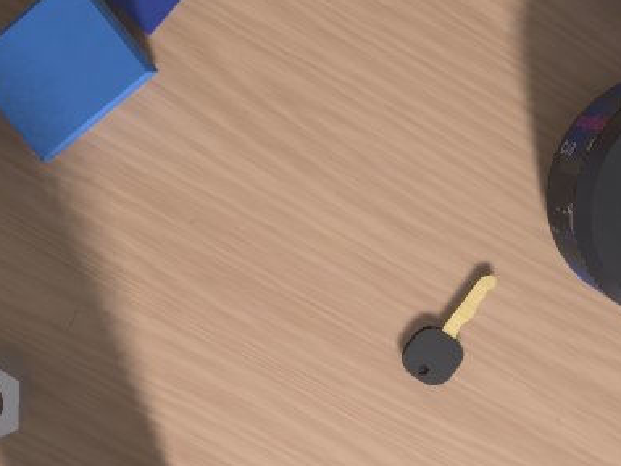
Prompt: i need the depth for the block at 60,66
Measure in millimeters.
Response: The depth is 284 mm.

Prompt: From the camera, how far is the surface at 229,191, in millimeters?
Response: 320 mm.

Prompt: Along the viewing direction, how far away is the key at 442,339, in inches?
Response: I'd estimate 13.2 in.

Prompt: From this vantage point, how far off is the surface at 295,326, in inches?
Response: I'd estimate 13.1 in.

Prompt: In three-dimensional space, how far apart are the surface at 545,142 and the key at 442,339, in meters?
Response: Close to 0.080 m.

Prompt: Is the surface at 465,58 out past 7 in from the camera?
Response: Yes

